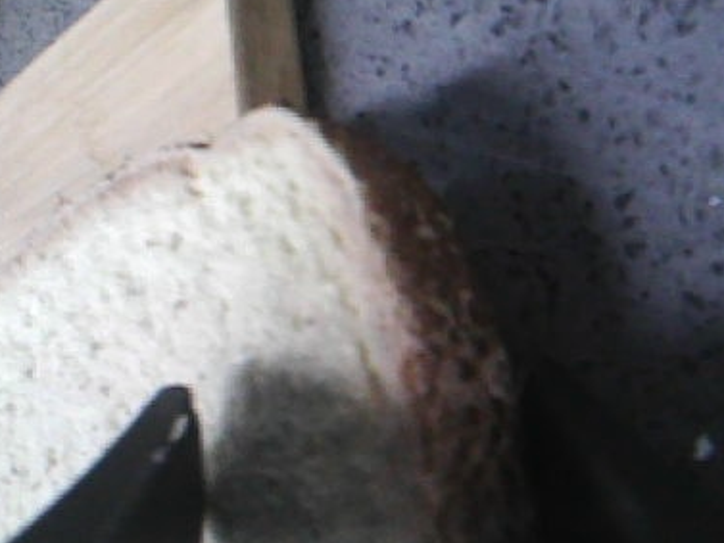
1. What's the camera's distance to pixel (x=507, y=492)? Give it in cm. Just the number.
11
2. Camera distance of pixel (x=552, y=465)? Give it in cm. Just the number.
11
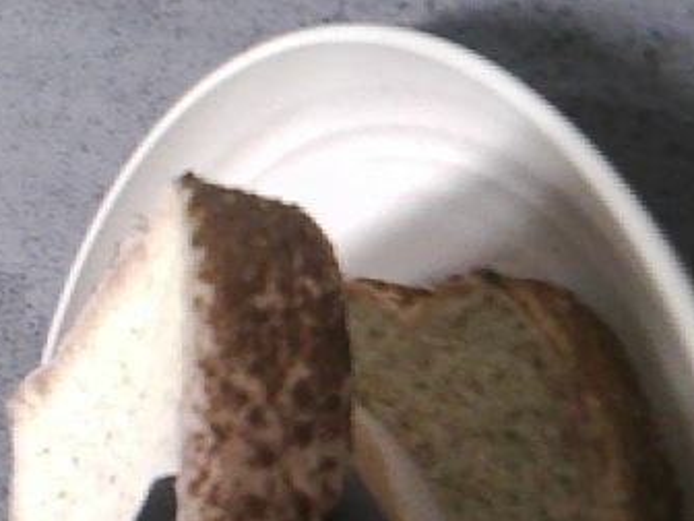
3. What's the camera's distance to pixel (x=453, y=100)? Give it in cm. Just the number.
16
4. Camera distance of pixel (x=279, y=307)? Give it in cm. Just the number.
10
